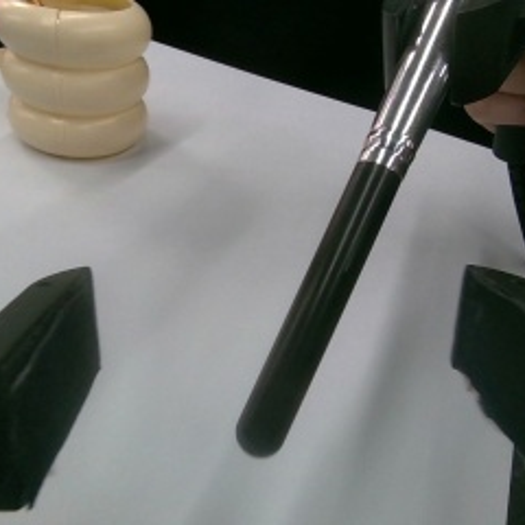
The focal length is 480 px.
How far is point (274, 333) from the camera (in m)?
0.241
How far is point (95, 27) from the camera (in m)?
0.293
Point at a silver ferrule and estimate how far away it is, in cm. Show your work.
Position in the image: (414, 95)
Opposite edges: (396, 74), (442, 94)
Apparent size = sqrt((442 - 396)^2 + (94 - 74)^2) = 50 px
Real size: about 1.3 cm
Depth = focal length * real size / apparent size = 480 * 1.3 / 50 = 12.5 cm
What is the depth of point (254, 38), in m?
0.905
